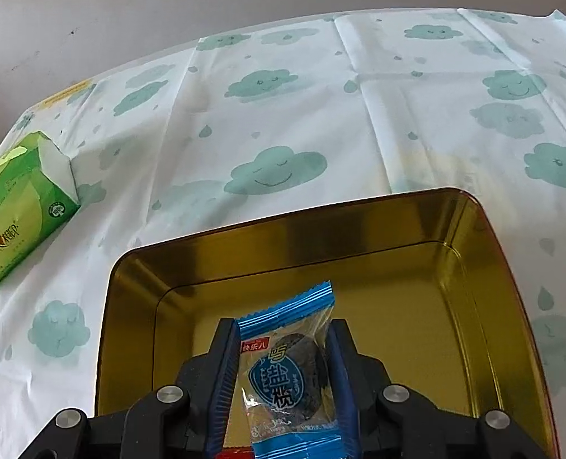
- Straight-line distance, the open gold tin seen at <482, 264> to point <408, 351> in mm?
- ~55 mm
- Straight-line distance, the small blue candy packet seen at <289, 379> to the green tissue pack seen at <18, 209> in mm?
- ~264 mm
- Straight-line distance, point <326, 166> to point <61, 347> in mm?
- ~224 mm
